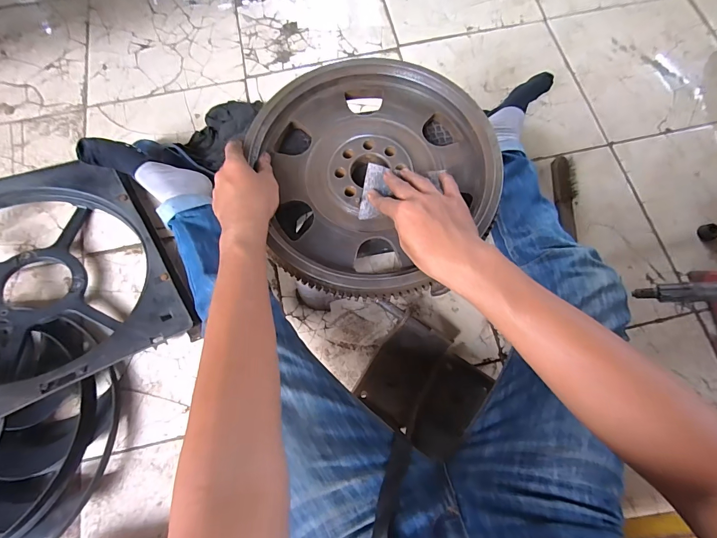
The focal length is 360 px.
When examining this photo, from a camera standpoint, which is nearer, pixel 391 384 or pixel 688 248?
pixel 391 384

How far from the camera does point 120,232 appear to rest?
2.619ft

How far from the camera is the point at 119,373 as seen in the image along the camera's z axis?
2.273ft

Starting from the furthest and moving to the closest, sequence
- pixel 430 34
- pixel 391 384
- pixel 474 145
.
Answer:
pixel 430 34
pixel 391 384
pixel 474 145

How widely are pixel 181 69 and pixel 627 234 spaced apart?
1.126 meters

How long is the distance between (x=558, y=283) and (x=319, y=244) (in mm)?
351

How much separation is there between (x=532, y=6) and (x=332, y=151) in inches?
34.34

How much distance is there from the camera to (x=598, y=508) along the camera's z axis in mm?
374

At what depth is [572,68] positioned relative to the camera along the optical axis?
2.864 ft

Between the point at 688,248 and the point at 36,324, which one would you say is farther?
the point at 688,248

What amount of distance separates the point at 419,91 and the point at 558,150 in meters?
0.493

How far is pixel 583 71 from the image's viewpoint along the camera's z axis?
873mm

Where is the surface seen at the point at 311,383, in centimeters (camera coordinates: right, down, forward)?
(-6.5, 15.6, 48.6)

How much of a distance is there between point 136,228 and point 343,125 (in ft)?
1.760

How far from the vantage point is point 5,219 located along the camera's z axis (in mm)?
798

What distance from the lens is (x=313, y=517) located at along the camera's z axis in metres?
0.393

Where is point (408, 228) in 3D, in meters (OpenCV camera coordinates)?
(0.049, -0.040, 0.352)

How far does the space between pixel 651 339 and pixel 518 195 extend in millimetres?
398

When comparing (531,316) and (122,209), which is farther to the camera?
(122,209)

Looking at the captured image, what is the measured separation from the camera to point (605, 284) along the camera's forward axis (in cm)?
49.8

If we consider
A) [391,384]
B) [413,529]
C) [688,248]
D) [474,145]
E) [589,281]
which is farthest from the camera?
[688,248]

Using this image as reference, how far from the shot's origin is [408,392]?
0.648 meters

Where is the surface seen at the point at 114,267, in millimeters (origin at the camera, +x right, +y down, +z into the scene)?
(-522, -4, 762)
